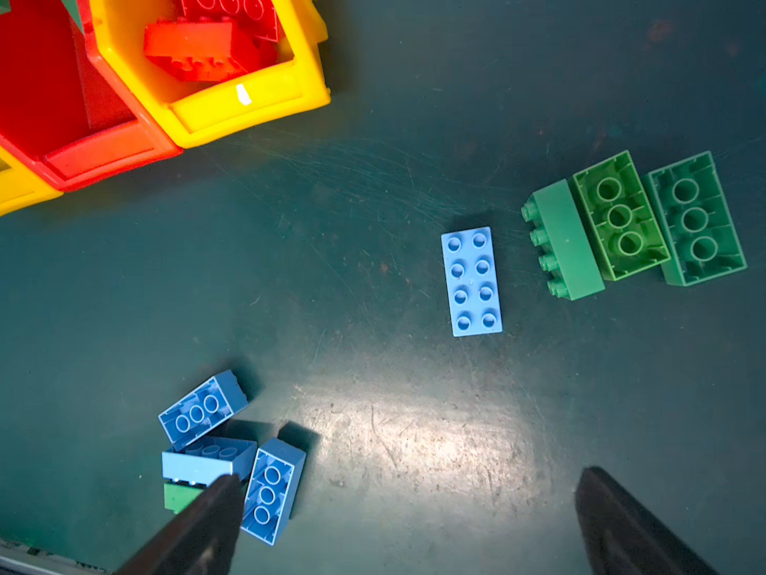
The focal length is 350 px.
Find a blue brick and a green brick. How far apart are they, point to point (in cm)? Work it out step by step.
Blue brick: pixel (469, 265), depth ≈ 22.8 cm
Green brick: pixel (626, 239), depth ≈ 21.1 cm
Offset in the image plane ≈ 9.1 cm
Depth offset = 22.8 - 21.1 = 1.7 cm
Total distance = √(offset in the image plane² + depth offset²) = √(9.1² + 1.7²) = 9.3 cm
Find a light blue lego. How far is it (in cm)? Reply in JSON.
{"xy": [277, 470], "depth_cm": 26.1}
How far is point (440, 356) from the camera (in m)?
0.254
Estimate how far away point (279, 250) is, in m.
0.277
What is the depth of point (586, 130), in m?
0.227
